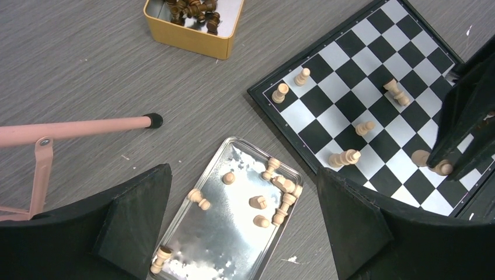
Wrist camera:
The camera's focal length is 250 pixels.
<question>A tight bounding box around the dozen pale beige wooden chessmen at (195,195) must grow to also include the toppled pawn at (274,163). Which side edge has to be pushed outward, the right or left one?
(a) right
(b) left</question>
<answer>(a)</answer>
<question>From the camera's view, if the gripper moved a little leftward, would the space between it and the dozen pale beige wooden chessmen get larger or smaller?
(a) smaller
(b) larger</question>
<answer>(a)</answer>
